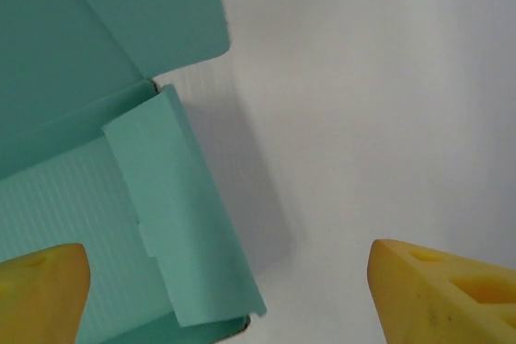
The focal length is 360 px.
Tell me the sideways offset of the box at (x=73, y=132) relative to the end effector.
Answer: Left: 7.0 cm.
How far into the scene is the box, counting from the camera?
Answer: 16.4 cm.
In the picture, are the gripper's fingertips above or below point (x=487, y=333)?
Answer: Above.
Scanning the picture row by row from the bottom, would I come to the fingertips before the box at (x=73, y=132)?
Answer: Yes.
